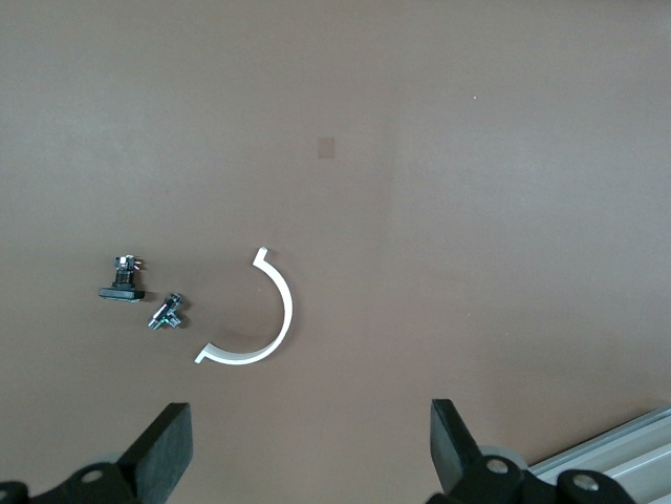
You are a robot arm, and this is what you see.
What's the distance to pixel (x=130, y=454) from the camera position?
Around 11.6 cm.
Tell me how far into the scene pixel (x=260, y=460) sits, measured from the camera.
I'd estimate 62.6 cm.
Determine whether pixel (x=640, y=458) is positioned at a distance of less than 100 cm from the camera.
Yes
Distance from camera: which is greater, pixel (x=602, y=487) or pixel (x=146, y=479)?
That's pixel (x=146, y=479).
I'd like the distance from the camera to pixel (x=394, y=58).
Roughly 55.2 cm from the viewpoint.
